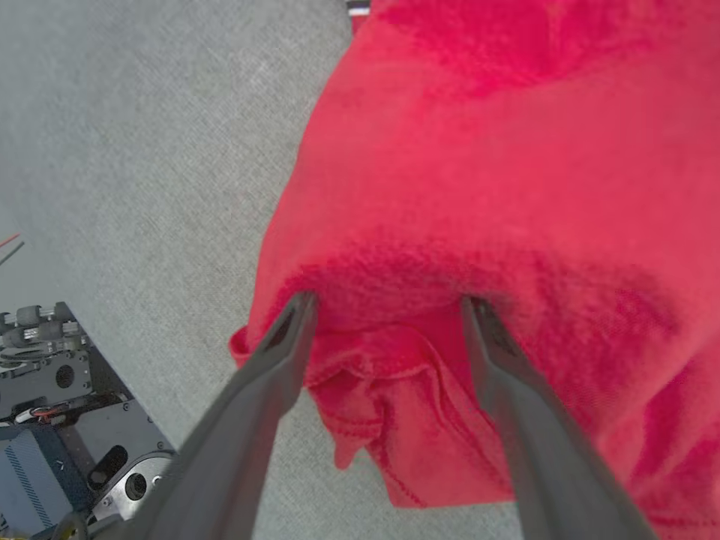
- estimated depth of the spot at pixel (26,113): 8.4 in.
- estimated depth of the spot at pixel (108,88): 7.7 in.
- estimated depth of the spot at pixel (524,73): 4.8 in.
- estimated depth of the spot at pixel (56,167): 8.1 in.
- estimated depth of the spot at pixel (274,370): 3.2 in.
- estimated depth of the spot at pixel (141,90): 7.4 in.
